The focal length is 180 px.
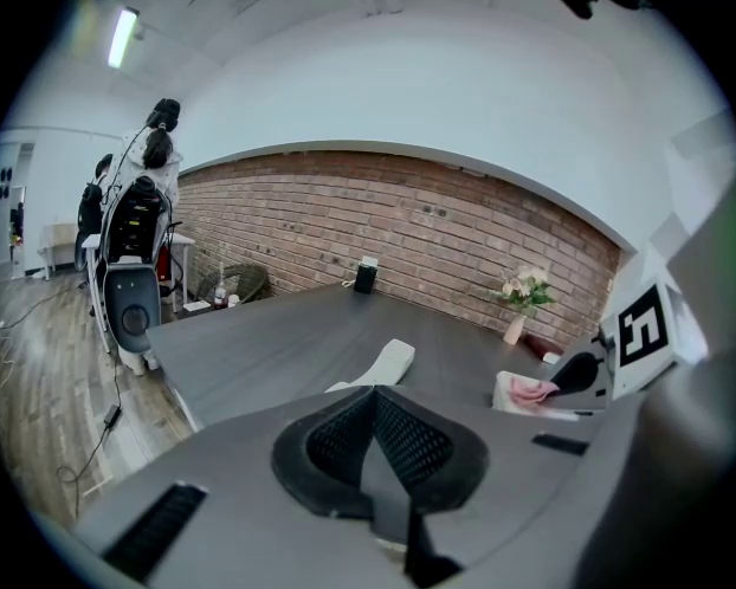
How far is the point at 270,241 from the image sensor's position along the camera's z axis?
41.87 inches

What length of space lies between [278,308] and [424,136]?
0.85m

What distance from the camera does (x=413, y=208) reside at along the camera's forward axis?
0.78m

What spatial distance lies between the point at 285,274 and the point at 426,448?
115.0 centimetres

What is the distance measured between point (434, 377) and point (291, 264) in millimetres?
996

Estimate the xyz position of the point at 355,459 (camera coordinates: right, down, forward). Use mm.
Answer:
(-7, 94, 80)

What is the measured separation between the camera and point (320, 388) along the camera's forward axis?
0.22m

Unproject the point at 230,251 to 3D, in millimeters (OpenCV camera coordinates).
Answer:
(-1112, -349, 1214)

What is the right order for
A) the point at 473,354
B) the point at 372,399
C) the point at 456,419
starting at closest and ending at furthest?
the point at 456,419, the point at 372,399, the point at 473,354

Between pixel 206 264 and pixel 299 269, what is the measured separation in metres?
1.21

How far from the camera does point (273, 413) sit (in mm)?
70

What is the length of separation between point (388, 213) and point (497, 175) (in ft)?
1.73

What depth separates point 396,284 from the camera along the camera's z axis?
2.819 feet

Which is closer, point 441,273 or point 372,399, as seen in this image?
point 372,399

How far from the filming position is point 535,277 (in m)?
0.49

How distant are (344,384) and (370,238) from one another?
0.78 m

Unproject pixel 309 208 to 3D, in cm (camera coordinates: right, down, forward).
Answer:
(-33.7, -49.4, 94.2)

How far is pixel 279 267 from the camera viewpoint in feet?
3.49

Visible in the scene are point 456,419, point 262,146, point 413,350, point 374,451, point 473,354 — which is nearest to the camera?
point 456,419

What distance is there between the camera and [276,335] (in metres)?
0.31

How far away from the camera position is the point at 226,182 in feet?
3.77

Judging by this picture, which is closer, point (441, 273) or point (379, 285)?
point (441, 273)

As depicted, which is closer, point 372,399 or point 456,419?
point 456,419
